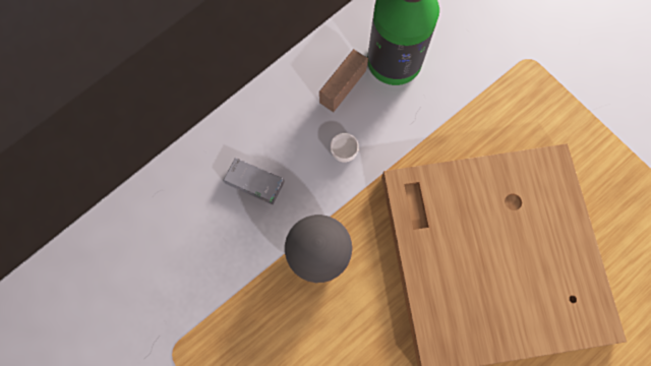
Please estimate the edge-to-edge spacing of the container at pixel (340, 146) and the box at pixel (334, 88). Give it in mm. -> 31 mm.
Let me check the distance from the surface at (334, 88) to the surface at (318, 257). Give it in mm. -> 191 mm.
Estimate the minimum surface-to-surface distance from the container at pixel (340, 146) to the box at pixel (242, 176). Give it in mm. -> 59 mm.
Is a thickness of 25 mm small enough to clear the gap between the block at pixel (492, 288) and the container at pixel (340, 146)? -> Yes.
